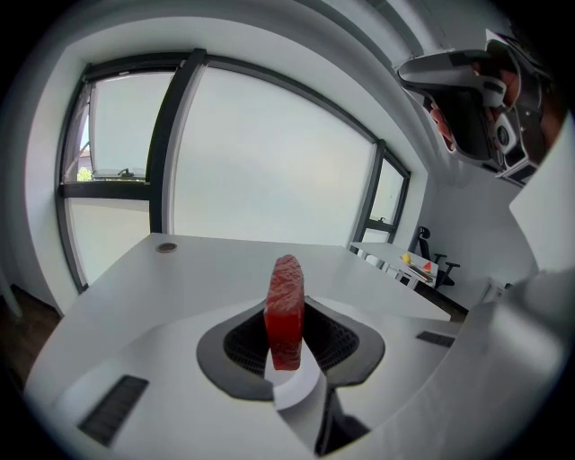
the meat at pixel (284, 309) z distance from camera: 61 mm
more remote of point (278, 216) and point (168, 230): point (278, 216)
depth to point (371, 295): 360 mm
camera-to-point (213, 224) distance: 772 mm
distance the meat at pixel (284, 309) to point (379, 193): 1630 mm
